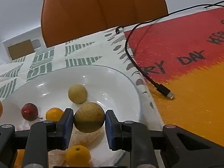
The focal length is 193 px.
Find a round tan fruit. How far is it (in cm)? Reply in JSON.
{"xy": [89, 117], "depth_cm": 13.1}
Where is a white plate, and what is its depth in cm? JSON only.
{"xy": [126, 83], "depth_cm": 22.3}
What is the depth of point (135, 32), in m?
0.446
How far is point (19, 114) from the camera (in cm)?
26.9
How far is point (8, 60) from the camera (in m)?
1.800
